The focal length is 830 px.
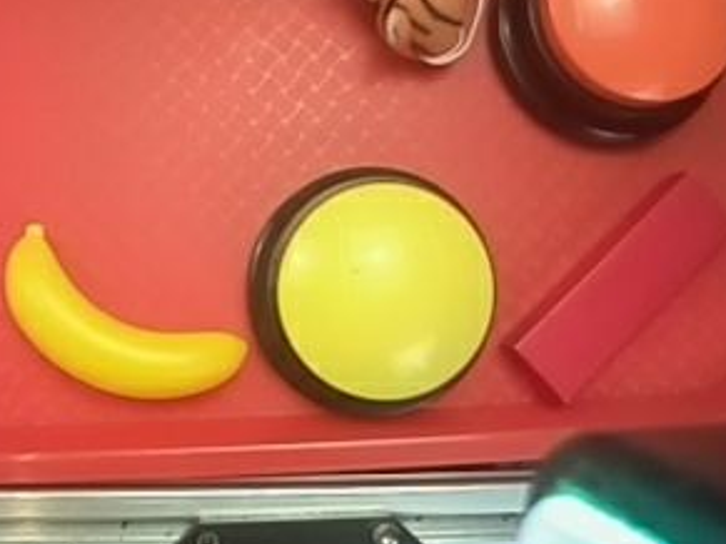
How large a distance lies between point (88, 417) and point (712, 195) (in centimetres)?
24.7

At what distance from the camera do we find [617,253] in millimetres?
318

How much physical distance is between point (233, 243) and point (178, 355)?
46 mm

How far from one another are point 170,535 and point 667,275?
20.5 centimetres

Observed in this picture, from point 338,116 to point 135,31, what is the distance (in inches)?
3.24

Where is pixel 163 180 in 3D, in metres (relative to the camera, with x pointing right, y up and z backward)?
(-0.072, 0.034, -0.298)

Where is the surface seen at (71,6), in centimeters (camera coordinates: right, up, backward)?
(-10.8, 10.0, -29.6)

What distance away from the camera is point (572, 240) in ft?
1.057

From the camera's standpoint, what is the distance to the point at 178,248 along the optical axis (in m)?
0.297

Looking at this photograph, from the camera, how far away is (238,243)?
301mm

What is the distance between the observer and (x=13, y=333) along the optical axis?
28.5 cm

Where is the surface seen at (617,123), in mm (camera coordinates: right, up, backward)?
(91, 53, -309)

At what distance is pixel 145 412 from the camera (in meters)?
0.292

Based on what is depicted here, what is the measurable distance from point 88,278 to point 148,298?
0.076ft

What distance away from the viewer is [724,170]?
1.103 ft

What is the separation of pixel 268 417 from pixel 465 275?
0.285 ft

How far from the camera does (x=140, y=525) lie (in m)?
0.289

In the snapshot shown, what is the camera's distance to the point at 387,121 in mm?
313
